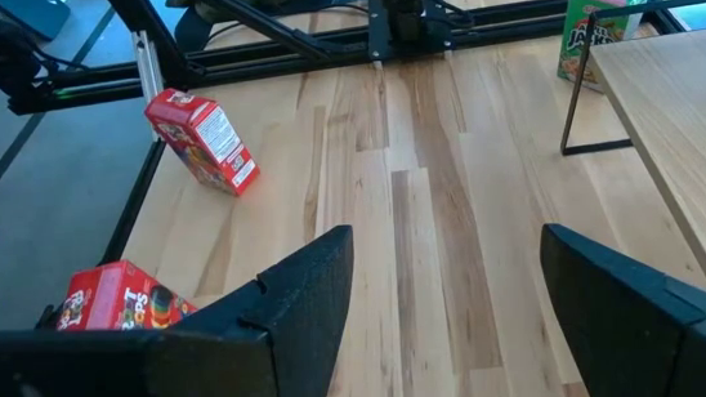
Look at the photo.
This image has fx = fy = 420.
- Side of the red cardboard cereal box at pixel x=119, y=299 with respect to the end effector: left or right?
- Left.
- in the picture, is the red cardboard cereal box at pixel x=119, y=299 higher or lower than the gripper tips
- Lower.
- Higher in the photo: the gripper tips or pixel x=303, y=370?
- The gripper tips.
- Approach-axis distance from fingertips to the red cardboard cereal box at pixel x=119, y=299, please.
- 158 millimetres.
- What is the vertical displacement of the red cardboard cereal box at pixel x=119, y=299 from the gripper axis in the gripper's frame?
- 144 millimetres down.
